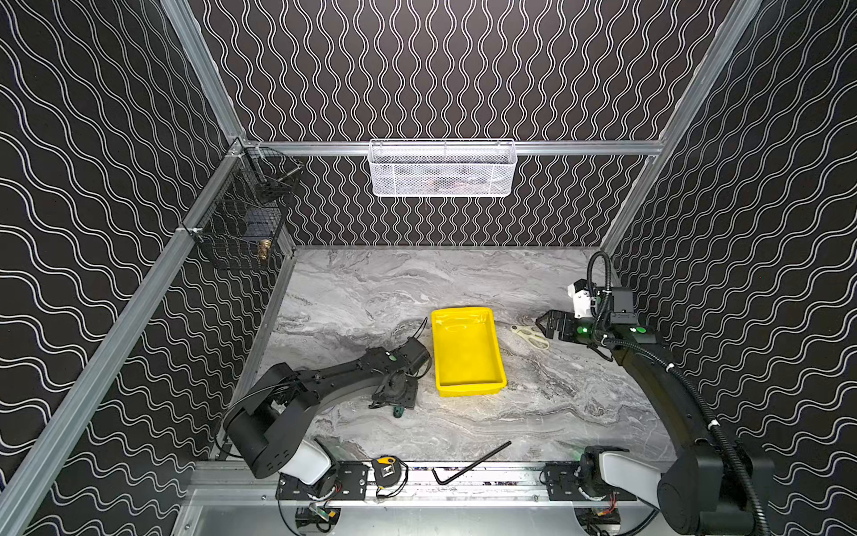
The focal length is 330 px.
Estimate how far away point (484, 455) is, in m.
0.79
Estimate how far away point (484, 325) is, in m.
1.02
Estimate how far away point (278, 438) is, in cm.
43.2
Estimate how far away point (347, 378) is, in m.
0.54
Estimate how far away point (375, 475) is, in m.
0.74
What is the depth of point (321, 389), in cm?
48.4
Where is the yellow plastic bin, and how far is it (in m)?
(468, 357), 0.940 m
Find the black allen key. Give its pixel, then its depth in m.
(478, 461), 0.783 m
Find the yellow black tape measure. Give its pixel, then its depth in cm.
(387, 468), 75.0 cm
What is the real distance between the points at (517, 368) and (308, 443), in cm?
58.6
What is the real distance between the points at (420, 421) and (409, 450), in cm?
7.4
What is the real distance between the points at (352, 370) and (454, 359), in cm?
43.1
